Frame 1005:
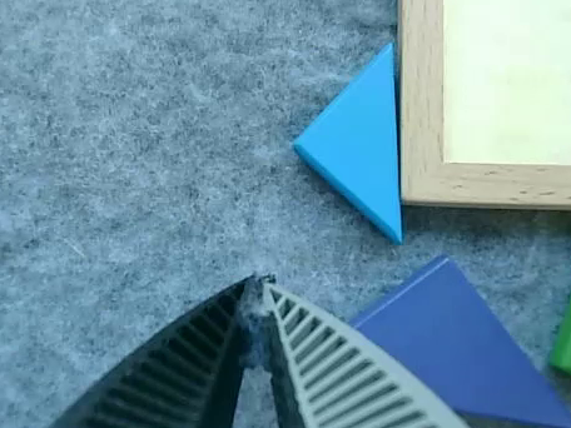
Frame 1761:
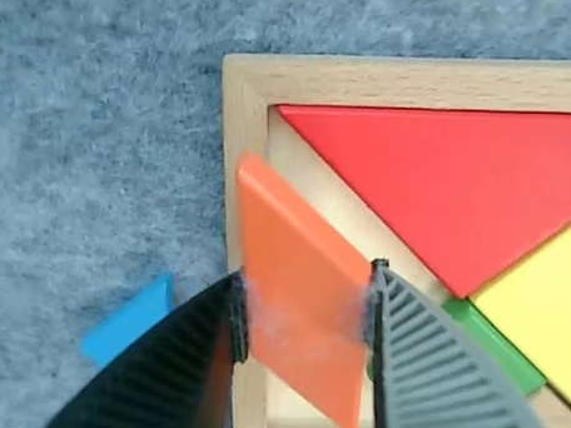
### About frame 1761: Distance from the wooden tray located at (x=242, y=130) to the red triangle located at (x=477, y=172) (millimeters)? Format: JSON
{"result_mm": 53}

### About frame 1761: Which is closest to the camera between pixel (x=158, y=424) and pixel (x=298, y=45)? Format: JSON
{"result": "pixel (x=158, y=424)"}

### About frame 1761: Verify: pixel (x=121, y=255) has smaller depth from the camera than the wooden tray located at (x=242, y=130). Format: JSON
{"result": false}

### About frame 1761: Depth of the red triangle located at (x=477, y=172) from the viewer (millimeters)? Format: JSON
{"result_mm": 126}

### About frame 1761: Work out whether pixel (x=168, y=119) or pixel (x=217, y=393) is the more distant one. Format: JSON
{"result": "pixel (x=168, y=119)"}

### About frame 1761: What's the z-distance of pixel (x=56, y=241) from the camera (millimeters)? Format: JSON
{"result_mm": 144}

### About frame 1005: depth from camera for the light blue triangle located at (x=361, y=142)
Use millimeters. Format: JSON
{"result_mm": 127}

